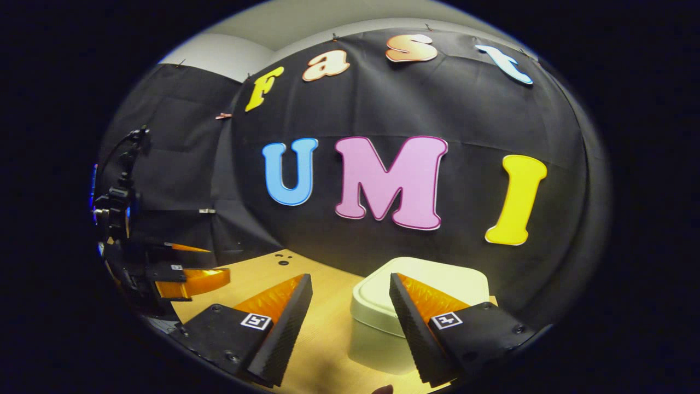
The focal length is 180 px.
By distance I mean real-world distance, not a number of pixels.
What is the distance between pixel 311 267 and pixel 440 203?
2.057ft

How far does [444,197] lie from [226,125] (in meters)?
1.09

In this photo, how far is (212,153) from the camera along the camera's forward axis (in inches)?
27.47

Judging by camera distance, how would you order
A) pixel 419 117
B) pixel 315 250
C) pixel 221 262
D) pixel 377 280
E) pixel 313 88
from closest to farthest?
pixel 377 280, pixel 419 117, pixel 313 88, pixel 315 250, pixel 221 262

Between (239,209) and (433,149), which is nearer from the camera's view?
(433,149)

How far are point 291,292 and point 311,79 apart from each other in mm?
812

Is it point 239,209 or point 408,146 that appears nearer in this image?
point 408,146

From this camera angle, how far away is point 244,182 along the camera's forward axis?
773 millimetres

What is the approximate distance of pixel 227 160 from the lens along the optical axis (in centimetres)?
72.5

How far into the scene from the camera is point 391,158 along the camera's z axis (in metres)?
0.48

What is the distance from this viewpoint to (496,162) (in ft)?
1.09

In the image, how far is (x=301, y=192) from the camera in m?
0.66

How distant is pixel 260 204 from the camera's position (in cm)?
77.3

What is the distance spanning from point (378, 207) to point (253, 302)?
48.3cm

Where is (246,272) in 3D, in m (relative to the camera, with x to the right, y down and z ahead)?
(-0.457, 0.345, 0.612)

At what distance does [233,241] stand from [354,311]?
0.91 m

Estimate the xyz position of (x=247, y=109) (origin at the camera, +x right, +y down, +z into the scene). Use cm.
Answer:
(-51.9, -53.2, 64.5)

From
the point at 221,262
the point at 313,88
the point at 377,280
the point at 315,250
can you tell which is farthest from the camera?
the point at 221,262

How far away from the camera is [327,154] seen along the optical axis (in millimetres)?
585

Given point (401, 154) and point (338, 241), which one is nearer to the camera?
point (401, 154)

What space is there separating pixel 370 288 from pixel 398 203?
32.5cm

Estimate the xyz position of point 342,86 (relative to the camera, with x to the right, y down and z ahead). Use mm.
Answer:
(-29, -481, 505)

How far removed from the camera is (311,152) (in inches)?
23.91
